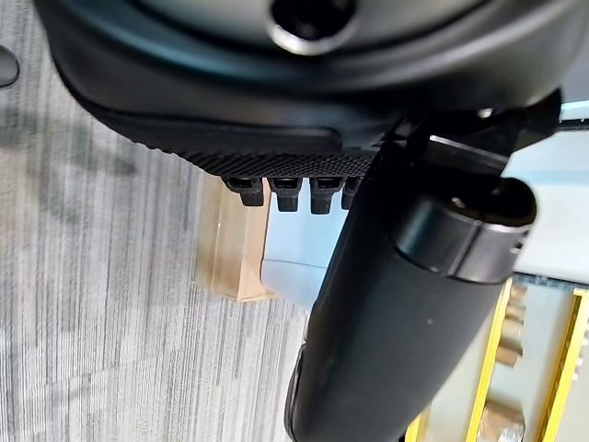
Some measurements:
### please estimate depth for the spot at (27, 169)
Around 19.1 in.

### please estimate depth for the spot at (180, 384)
Around 31.6 in.

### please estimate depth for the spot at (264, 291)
Around 27.9 in.

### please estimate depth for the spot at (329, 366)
Around 2.8 in.

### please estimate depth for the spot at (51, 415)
Around 22.5 in.

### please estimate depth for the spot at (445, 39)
Around 1.7 in.

